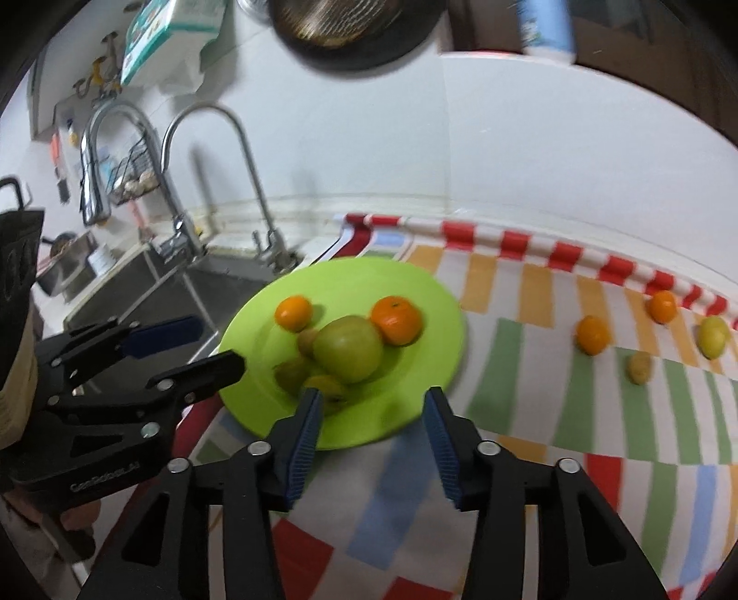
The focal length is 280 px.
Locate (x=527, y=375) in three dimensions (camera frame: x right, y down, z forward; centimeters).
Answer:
(12.2, 4.6, 19.8)

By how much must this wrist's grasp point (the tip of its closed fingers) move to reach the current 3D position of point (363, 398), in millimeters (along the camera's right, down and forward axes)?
(-8, 21, 70)

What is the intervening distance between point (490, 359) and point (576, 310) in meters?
0.124

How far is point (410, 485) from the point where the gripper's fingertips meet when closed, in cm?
7.5

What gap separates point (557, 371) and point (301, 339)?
213 mm

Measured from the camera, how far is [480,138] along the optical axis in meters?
0.255

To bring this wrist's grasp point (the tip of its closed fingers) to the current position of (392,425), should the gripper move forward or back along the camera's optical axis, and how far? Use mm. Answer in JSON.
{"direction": "forward", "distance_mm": 40}

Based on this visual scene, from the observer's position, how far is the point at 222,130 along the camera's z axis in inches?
14.88

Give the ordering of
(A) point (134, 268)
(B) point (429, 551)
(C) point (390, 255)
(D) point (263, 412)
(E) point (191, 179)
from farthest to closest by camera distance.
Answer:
1. (A) point (134, 268)
2. (E) point (191, 179)
3. (C) point (390, 255)
4. (D) point (263, 412)
5. (B) point (429, 551)

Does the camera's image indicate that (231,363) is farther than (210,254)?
No

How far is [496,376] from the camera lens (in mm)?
203

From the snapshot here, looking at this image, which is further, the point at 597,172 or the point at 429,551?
the point at 597,172

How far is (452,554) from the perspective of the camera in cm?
11.6

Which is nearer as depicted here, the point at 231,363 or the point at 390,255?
the point at 231,363

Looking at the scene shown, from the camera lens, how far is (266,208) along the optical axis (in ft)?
1.115

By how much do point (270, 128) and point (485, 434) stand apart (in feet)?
1.553

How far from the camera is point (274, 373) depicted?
8.12 inches

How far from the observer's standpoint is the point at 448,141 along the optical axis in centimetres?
27.4

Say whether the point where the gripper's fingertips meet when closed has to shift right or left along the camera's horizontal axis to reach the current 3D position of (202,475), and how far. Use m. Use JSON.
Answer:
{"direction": "left", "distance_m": 0.051}

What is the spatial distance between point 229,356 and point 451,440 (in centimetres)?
10.7

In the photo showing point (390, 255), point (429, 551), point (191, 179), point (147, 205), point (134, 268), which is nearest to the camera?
point (429, 551)

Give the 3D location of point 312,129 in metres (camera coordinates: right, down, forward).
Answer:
(-0.085, -0.264, 0.328)

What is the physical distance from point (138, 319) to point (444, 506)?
55.3 centimetres

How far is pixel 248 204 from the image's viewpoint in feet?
1.564

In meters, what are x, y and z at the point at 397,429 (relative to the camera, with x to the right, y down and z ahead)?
(0.017, 0.077, 0.184)

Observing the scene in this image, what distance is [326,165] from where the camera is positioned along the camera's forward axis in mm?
362

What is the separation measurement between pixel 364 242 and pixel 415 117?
18.7 centimetres
